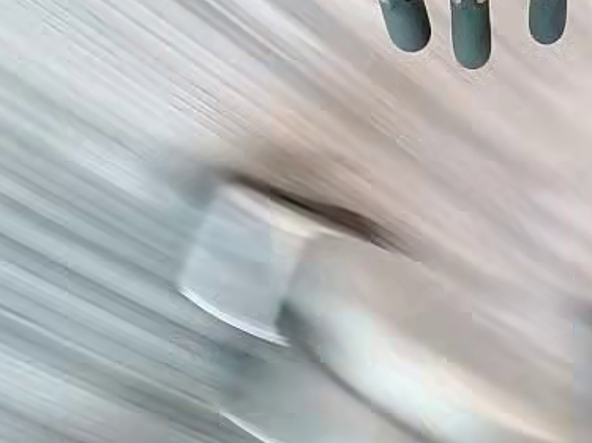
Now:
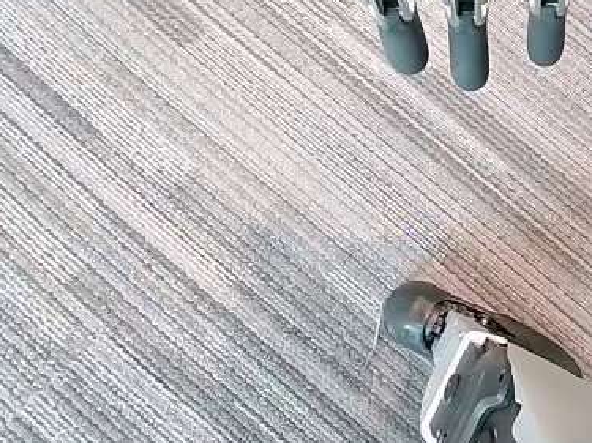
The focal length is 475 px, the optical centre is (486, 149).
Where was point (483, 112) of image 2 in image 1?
out of view
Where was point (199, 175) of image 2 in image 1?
out of view
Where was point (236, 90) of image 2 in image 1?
out of view
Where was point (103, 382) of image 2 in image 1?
out of view
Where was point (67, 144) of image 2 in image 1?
out of view
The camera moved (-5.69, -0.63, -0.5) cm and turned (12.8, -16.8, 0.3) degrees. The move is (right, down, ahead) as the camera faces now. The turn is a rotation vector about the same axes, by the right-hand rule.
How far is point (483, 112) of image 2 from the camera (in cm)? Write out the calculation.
In image 1: out of view, so can't triangulate
Depth by eye: about 52.8 cm
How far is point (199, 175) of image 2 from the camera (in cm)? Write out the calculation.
In image 1: out of view, so can't triangulate
Depth by eye: about 47.6 cm
